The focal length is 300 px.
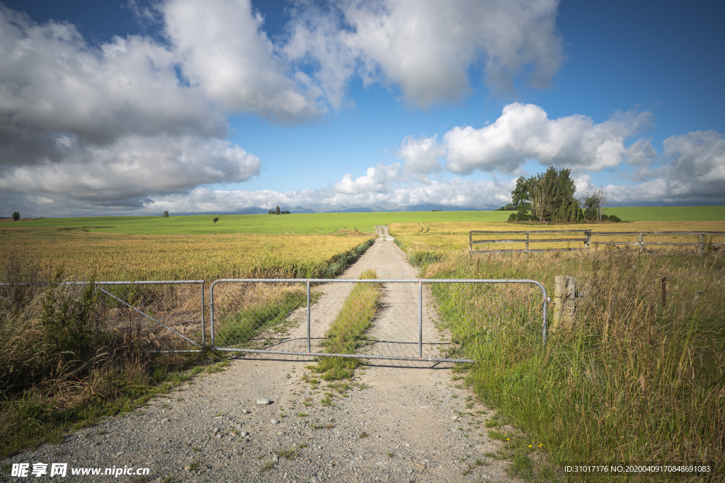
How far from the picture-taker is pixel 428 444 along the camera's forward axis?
3355 mm

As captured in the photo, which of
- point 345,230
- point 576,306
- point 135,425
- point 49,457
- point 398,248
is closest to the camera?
point 49,457

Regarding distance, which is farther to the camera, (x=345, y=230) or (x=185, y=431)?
(x=345, y=230)

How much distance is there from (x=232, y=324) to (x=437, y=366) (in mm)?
4924

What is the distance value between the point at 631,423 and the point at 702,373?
1.32m

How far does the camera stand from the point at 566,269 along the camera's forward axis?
35.2ft

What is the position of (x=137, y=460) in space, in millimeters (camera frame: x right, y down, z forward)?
(-2325, 2262, 3109)

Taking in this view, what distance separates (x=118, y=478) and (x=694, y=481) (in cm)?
509

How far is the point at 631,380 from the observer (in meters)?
3.44

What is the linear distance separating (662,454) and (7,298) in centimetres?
1011

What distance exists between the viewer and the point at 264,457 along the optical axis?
124 inches

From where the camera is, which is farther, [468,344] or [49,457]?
[468,344]

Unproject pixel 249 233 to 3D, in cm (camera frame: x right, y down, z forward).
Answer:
(-2276, -171, 6059)

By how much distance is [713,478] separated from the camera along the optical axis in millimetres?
2510

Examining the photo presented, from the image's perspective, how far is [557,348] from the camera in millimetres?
4559

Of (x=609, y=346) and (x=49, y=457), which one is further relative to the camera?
(x=609, y=346)

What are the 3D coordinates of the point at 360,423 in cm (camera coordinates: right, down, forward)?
(-3, 227, 374)

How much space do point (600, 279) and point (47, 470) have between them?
8.63 m

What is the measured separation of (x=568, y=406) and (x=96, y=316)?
735 cm

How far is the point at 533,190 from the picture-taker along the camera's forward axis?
77312 mm

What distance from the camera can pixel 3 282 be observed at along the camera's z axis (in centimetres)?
633

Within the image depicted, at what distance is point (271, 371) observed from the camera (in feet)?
17.3

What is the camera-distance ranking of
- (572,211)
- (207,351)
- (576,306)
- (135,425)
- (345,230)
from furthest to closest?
1. (572,211)
2. (345,230)
3. (207,351)
4. (576,306)
5. (135,425)
